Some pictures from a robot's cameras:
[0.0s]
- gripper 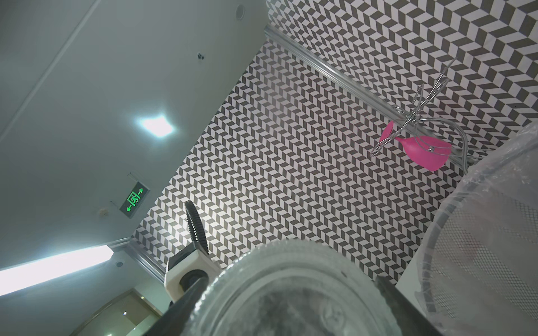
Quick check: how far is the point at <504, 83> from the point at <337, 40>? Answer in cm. 44.7 cm.
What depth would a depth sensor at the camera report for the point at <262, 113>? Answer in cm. 77.7 cm.
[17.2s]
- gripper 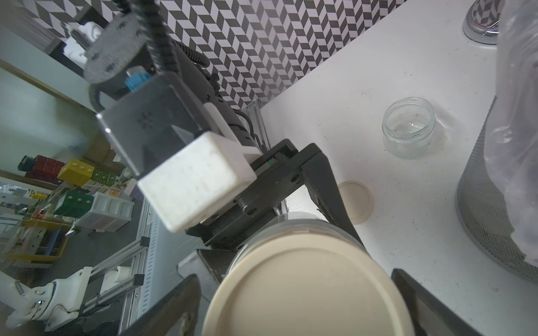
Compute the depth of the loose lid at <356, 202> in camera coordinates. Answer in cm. 36.3 cm.
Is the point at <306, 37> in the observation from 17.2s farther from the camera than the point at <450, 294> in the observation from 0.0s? Yes.
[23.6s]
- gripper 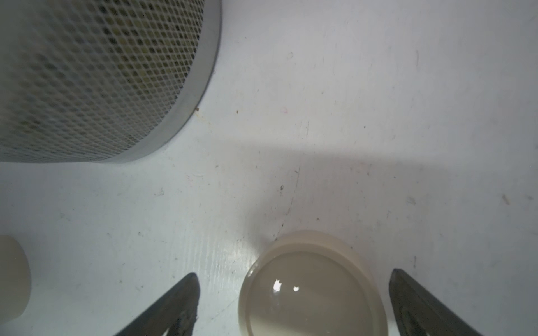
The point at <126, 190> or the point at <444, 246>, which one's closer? The point at <444, 246>.
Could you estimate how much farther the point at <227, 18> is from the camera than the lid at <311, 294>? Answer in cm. 3.4 cm.
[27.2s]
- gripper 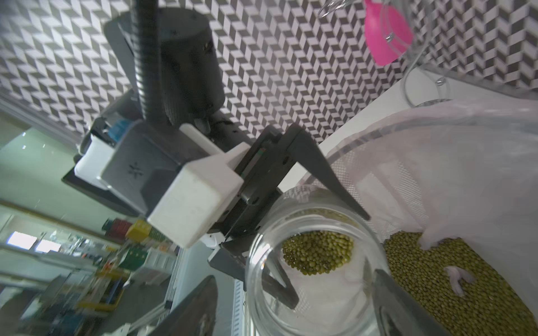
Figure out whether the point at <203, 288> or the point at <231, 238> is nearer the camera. The point at <203, 288>.
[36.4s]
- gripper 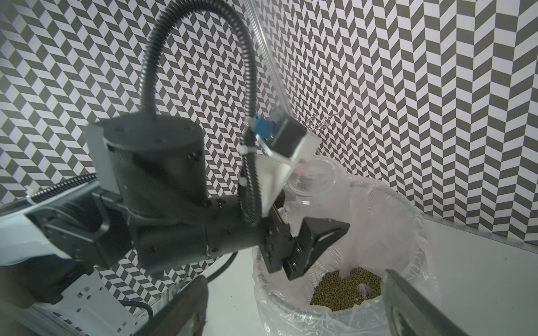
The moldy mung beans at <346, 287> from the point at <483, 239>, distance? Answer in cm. 35.7 cm.
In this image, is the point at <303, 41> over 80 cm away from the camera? No.
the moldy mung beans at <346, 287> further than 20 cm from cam Yes.
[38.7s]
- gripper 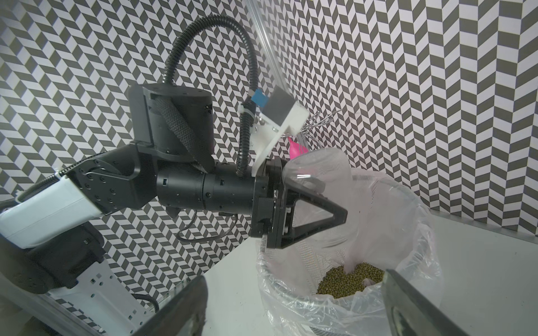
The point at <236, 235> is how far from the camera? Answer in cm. 83.0 cm.
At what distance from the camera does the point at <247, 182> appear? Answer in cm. 20.0 cm.
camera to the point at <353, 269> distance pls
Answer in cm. 43.3 cm.
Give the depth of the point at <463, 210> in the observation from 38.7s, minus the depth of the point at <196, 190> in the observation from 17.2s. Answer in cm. 41.4 cm.
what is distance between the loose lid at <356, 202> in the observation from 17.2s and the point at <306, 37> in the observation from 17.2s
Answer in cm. 47.6 cm.
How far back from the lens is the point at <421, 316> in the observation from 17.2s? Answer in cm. 6.8 cm.
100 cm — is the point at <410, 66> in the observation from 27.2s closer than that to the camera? Yes.
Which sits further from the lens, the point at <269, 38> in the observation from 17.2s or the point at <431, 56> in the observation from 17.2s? The point at <269, 38> in the observation from 17.2s.
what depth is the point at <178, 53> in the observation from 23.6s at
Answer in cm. 10.5 cm.
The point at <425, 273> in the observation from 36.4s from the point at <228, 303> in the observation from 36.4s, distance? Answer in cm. 54.7 cm.
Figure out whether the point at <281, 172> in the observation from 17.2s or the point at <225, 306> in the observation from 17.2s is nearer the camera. The point at <225, 306> in the observation from 17.2s.
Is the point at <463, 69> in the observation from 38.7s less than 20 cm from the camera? No.
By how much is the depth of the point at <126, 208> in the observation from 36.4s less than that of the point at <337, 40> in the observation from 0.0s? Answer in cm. 49.5 cm.
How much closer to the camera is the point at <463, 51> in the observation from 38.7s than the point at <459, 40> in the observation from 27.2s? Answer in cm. 11.8 cm.
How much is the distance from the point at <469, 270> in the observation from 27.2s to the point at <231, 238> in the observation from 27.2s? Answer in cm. 32.9 cm.
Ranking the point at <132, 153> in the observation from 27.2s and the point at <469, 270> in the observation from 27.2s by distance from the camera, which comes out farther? The point at <469, 270> in the observation from 27.2s.
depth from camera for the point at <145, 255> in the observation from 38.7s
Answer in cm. 66.8 cm.
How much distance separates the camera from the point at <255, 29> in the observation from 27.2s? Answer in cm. 52.7 cm.
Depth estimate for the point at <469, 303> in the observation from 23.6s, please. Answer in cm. 9.9 cm.
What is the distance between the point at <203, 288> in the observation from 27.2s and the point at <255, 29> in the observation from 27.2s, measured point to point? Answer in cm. 62.1 cm.
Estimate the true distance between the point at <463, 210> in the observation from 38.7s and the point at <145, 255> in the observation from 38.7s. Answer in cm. 97.7 cm.
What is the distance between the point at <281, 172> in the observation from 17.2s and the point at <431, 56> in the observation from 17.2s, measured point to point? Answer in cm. 51.2 cm.
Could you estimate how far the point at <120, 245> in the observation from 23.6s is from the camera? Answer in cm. 15.0 cm.
